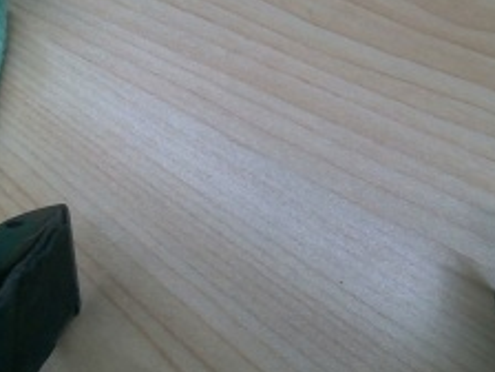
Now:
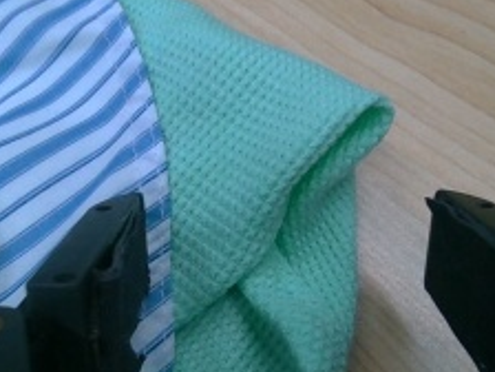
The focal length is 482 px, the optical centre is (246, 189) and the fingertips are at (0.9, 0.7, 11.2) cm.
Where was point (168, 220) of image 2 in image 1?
out of view
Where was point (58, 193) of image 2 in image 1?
out of view
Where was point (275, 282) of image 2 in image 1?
out of view
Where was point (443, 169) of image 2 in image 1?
[104, 8]
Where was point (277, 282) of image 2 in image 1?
out of view
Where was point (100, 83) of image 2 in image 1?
out of view
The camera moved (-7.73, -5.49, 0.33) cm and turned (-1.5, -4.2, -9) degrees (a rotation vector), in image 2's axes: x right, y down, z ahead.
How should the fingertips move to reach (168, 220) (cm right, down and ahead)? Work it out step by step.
Match in image 1: out of view, so can't triangulate
Depth by eye ~ 10.1 cm
Right of the camera = (x - centre x) * depth / focal length = (168 - 246) * 10.1 / 482 = -1.6 cm
Down from the camera = (y - centre y) * depth / focal length = (220 - 189) * 10.1 / 482 = 0.6 cm
Offset = (right, down, depth) - fingertips = (-1.6, 0.6, 10.1) - (0.9, 0.7, 11.2) = (-2.5, -0.1, -1.1) cm
Between the fingers? maybe
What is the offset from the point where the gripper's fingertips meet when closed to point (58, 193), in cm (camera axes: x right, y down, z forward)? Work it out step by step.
Match in image 1: out of view, so can't triangulate
Depth by eye ~ 9.5 cm
Right of the camera = (x - centre x) * depth / focal length = (58 - 246) * 9.5 / 482 = -3.7 cm
Down from the camera = (y - centre y) * depth / focal length = (193 - 189) * 9.5 / 482 = 0.1 cm
Offset = (right, down, depth) - fingertips = (-3.7, 0.1, 9.5) - (0.9, 0.7, 11.2) = (-4.6, -0.6, -1.7) cm
Between the fingers? maybe
